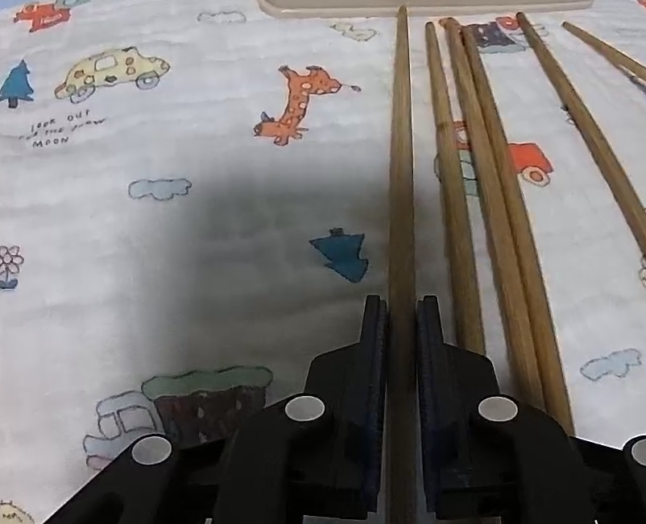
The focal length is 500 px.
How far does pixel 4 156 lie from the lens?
158 mm

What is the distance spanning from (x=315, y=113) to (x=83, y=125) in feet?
0.292

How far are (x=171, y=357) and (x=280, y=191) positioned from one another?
6.2 centimetres

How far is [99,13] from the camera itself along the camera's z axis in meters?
0.201

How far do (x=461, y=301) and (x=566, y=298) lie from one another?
0.036 meters

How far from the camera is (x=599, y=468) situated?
69 mm

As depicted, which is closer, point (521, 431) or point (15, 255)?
point (521, 431)

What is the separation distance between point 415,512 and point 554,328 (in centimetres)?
6.8

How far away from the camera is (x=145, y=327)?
133mm

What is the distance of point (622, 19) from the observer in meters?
0.228

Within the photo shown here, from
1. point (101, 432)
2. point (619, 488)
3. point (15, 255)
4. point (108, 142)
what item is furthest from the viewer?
point (108, 142)

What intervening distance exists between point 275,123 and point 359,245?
56mm

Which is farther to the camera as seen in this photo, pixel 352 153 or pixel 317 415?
pixel 352 153

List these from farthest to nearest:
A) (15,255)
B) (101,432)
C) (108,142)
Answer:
1. (108,142)
2. (15,255)
3. (101,432)

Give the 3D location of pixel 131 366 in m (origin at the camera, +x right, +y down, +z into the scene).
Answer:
(-0.053, 0.030, 0.127)

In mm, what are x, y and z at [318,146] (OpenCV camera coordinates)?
(-2, -39, 166)

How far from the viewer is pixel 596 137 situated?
169 millimetres

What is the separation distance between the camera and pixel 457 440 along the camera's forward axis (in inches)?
3.09

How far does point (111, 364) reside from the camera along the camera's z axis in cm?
12.7

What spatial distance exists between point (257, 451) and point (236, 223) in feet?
0.285

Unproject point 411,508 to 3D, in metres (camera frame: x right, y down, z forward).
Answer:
(0.019, 0.061, 0.110)

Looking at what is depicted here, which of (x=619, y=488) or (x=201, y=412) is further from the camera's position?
(x=201, y=412)

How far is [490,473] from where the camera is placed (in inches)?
2.83
